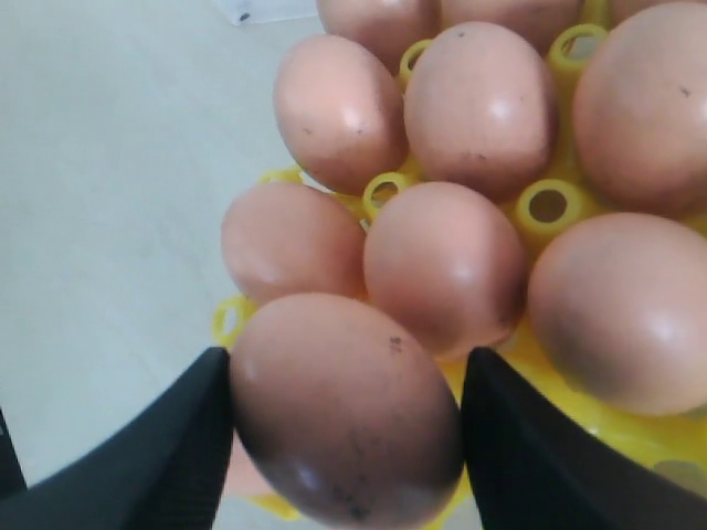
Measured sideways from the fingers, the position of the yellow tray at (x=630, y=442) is 6.6 centimetres right.
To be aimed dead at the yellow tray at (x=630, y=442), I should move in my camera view down.
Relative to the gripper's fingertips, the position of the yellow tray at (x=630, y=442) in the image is lower.
